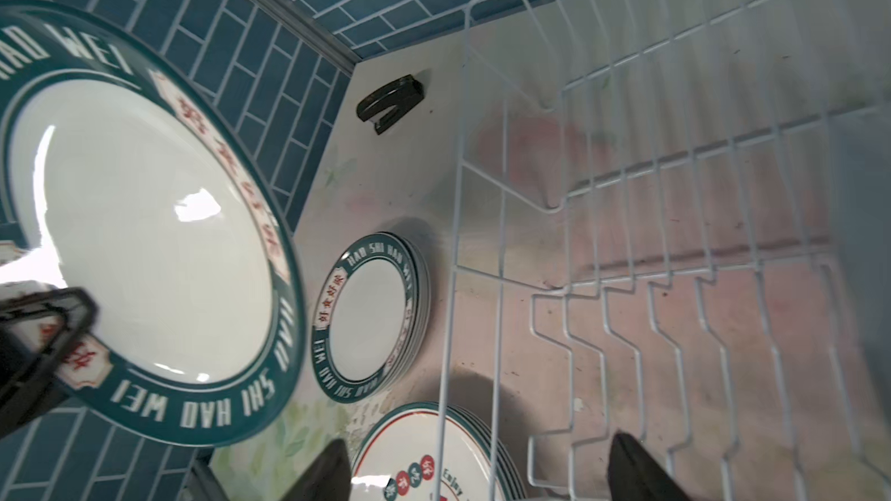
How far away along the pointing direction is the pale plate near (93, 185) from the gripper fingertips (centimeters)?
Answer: 10.3 centimeters
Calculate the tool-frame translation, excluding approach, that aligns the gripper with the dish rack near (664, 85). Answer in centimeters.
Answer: Right 17.4 centimeters and up 4.7 centimeters
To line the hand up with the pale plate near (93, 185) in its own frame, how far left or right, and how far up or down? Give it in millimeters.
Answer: Left 168 millimeters and up 31 millimeters
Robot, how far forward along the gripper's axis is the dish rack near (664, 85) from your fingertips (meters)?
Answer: 0.300 meters
